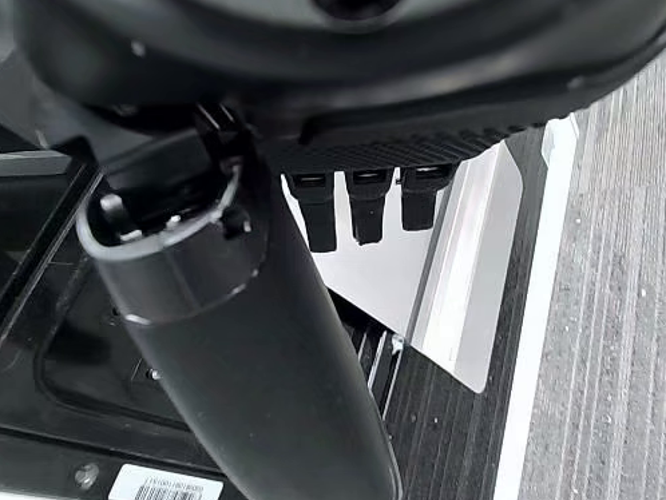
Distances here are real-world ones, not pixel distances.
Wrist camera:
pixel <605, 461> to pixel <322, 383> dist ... 23.6 in
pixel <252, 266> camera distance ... 2.5 in
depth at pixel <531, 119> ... 2.5 in
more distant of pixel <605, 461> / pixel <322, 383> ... pixel <605, 461>
